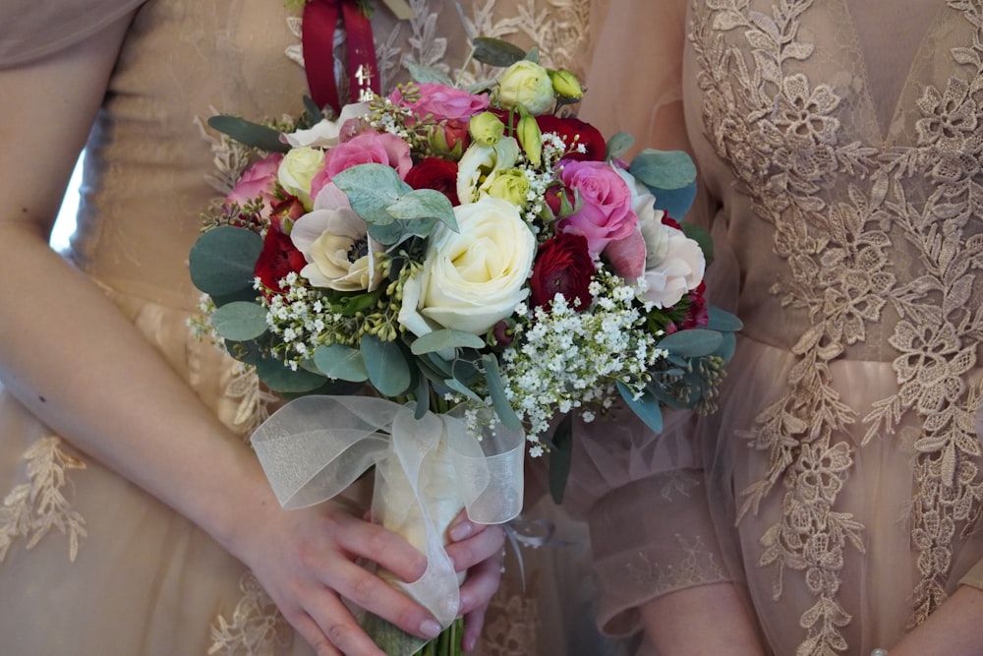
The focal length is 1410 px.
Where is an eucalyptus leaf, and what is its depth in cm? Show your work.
Position in the image: (560, 457)
Edge pixels: (555, 503), (567, 414)
Size in the image = sqrt((567 - 555)^2 + (503 - 414)^2) = 90 px
Real size: about 4.9 cm
Depth = focal length * real size / size in the image = 1410 * 4.9 / 90 = 76.8 cm
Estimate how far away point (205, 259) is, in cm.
66.5
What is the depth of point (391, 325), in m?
0.616
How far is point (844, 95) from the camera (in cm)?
71.0
